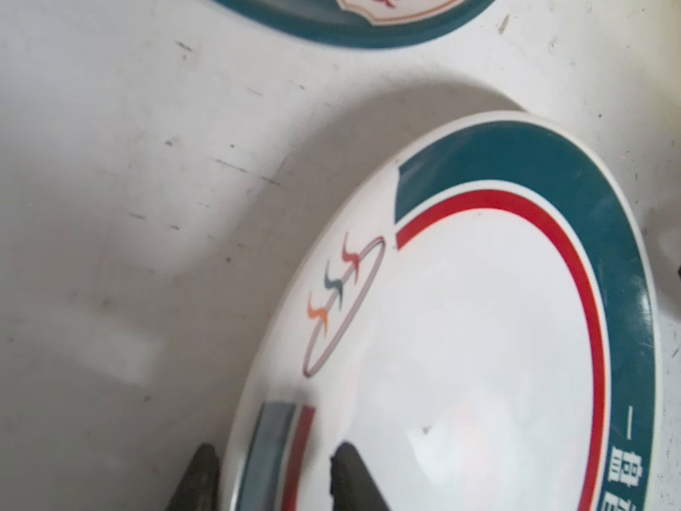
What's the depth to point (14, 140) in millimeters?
~67 mm
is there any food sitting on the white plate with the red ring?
no, it's empty
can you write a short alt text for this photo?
a white plate with a green and red rim rests on a scuffed white surface, with part of another green-rimmed piece above it.
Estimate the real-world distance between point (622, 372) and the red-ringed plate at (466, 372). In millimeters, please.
~83 mm
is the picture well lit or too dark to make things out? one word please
well-lit
